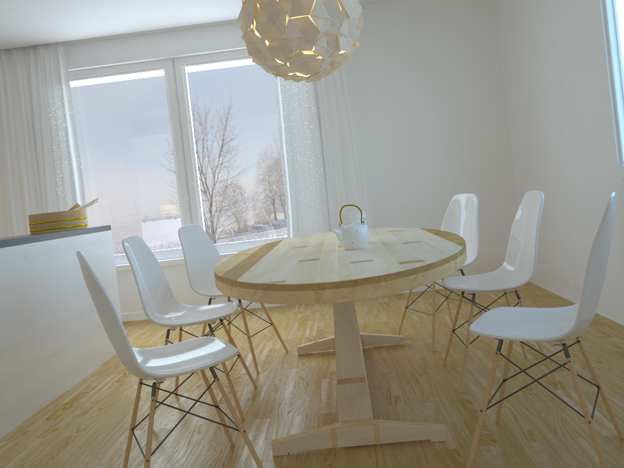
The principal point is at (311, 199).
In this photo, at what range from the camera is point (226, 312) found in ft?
8.79

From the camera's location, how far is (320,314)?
4540 mm

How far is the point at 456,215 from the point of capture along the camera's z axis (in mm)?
3625

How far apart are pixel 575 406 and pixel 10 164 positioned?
5.08 metres

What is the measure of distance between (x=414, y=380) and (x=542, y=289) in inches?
89.7

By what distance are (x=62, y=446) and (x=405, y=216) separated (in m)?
3.42

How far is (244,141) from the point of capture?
520 cm

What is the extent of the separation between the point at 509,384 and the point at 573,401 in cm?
32

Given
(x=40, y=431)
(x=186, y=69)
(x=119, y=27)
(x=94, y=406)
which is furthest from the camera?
(x=186, y=69)

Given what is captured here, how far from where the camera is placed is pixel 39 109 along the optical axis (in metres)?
5.13

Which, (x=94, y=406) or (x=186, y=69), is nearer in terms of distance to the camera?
(x=94, y=406)

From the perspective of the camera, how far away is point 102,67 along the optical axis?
5.22 meters

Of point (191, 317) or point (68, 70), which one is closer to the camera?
point (191, 317)

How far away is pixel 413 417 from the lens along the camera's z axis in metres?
2.33

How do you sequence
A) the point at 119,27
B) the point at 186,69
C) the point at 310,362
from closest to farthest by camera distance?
the point at 310,362, the point at 119,27, the point at 186,69

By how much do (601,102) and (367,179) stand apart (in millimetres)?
2212

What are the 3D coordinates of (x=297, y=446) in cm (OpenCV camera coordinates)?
(-6, 96, 211)

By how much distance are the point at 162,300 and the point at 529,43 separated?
3388 millimetres

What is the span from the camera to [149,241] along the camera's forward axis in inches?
207

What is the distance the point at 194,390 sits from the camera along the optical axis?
2.99m

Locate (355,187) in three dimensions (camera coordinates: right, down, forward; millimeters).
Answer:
(403, -116, 4986)

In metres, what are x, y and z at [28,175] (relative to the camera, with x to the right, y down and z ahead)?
(-2.70, -0.23, 5.13)

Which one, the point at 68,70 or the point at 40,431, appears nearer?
the point at 40,431
